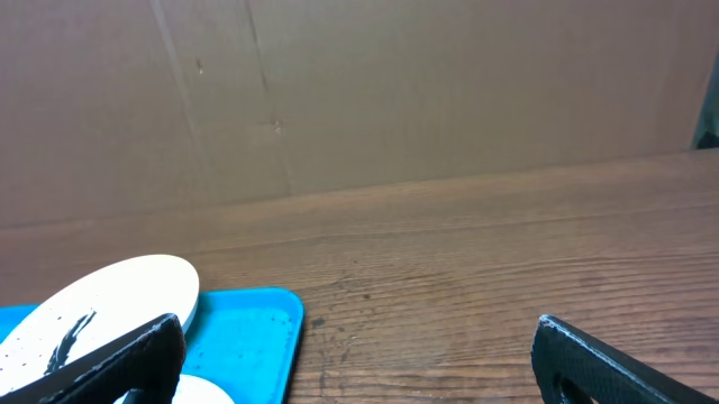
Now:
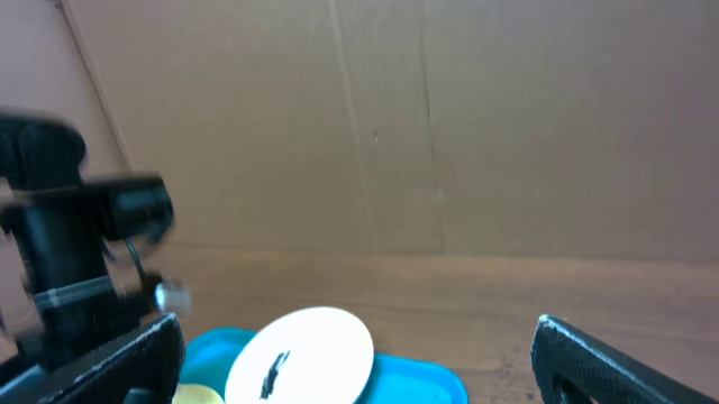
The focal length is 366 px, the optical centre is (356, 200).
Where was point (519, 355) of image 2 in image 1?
[358, 267]
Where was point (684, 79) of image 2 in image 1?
[476, 2]
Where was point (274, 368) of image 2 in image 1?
[71, 335]
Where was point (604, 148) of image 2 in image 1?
[423, 71]
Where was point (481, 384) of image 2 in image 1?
[320, 297]
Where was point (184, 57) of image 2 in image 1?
out of view
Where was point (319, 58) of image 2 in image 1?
out of view
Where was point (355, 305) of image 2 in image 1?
[189, 254]
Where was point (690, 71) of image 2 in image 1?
out of view
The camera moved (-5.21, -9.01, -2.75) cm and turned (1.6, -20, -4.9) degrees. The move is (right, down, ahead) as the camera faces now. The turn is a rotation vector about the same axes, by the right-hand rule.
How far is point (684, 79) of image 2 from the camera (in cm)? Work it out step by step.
Same point in image 1: (476, 2)
Lens distortion: small
Without the rotation = (476, 2) rotated by (-1.6, 20, 4.9) degrees = (661, -7)
Parallax in y = -7 - 79 = -86 px
Pixels from centre = -7 - 200 = -207 px
Depth = (focal length * move down - pixels from centre * move ahead) / parallax = (366 * (-9.01) - (-207) * (-2.75)) / (-86) = (-3297.66 - 569.25) / (-86) = -3866.91 / (-86) = 45.0 cm
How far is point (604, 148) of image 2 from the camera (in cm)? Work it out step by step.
Same point in image 1: (423, 71)
Lens distortion: small
Without the rotation = (423, 71) rotated by (-1.6, 20, 4.9) degrees = (582, 78)
Parallax in y = 78 - 148 = -70 px
Pixels from centre = 78 - 200 = -122 px
Depth = (focal length * move down - pixels from centre * move ahead) / parallax = (366 * (-9.01) - (-122) * (-2.75)) / (-70) = (-3297.66 - 335.5) / (-70) = -3633.16 / (-70) = 51.9 cm
